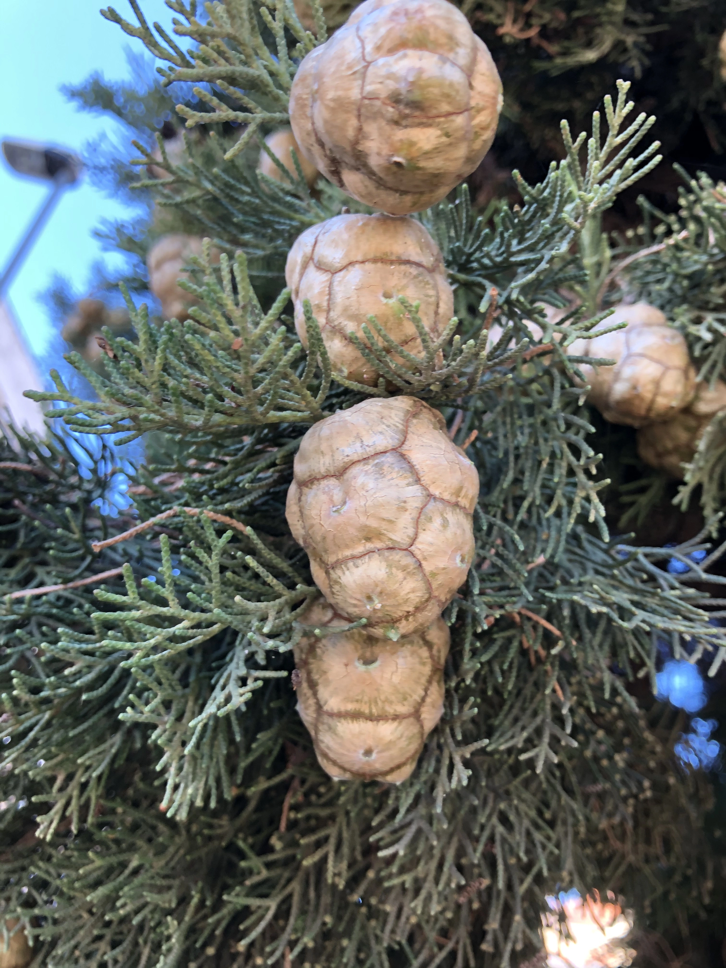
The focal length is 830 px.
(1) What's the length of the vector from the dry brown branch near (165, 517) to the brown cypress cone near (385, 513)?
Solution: 4.2 centimetres
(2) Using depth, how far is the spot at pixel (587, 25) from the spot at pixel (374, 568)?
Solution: 14.2 centimetres
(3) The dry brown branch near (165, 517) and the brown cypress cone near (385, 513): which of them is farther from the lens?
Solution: the dry brown branch
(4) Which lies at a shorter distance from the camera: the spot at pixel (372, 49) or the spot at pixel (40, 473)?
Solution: the spot at pixel (372, 49)
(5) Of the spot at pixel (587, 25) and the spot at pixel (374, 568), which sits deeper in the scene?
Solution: the spot at pixel (587, 25)
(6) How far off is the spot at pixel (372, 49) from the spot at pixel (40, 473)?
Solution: 10.4 centimetres
